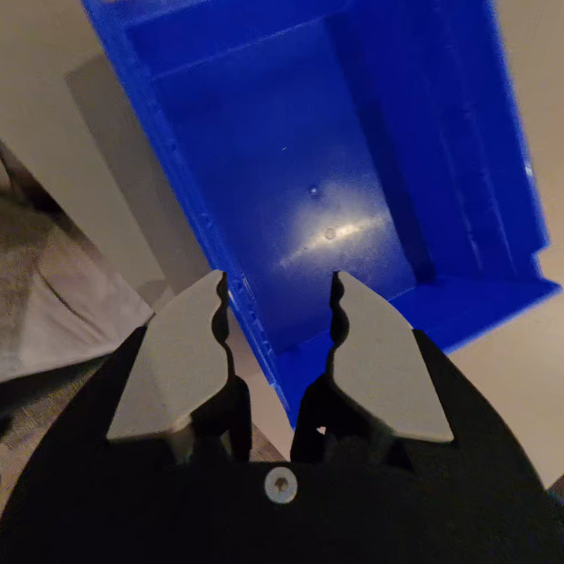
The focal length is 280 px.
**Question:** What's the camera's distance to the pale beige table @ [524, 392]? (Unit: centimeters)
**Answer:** Looks like 32.4 cm.

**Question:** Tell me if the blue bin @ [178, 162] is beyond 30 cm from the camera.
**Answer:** no

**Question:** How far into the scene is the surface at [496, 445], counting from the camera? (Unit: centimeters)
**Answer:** Roughly 5.9 cm.

